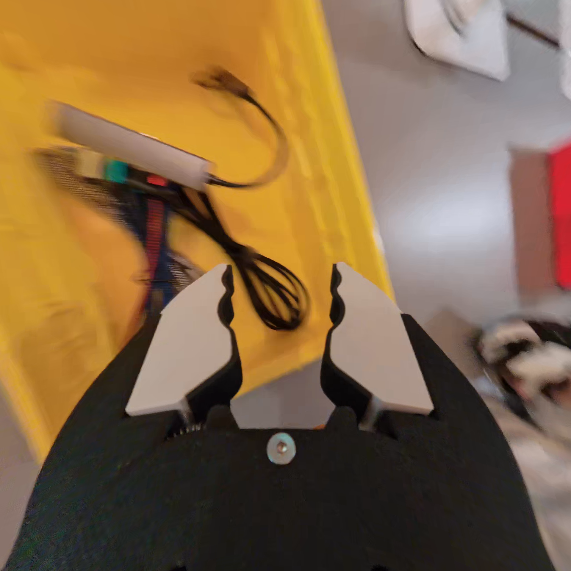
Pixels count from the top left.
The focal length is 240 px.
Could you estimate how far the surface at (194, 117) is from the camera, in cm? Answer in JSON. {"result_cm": 22.1}
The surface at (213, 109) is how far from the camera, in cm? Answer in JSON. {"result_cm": 22.8}
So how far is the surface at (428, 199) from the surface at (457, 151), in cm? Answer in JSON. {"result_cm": 10.6}
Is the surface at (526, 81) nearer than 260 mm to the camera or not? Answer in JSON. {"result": false}
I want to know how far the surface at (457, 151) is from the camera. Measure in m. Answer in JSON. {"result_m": 0.369}
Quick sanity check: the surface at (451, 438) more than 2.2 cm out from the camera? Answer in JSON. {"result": true}
